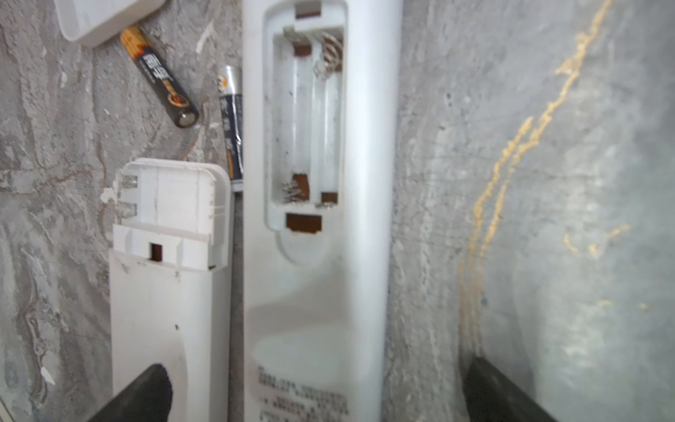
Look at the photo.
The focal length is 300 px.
Q: Distance from camera: which is greater, point (55, 234) or point (616, 317)?
(A) point (55, 234)
(B) point (616, 317)
A: (A)
Q: How far away does point (266, 346) sit from the point where this was shot?
(A) 5.0 centimetres
(B) 9.9 centimetres
(C) 19.6 centimetres
A: (B)
Q: Taking depth into account, what's the distance between point (616, 317) and point (55, 234)?
(A) 23.8 centimetres
(B) 14.9 centimetres
(C) 9.3 centimetres
A: (A)
Q: What is the distance between point (650, 366) and point (121, 109), measured point to point?
(A) 4.8 centimetres
(B) 20.5 centimetres
(C) 9.9 centimetres
A: (B)
Q: Point (639, 398) and point (121, 109): which of them is farther from the lens?
(A) point (121, 109)
(B) point (639, 398)
A: (A)
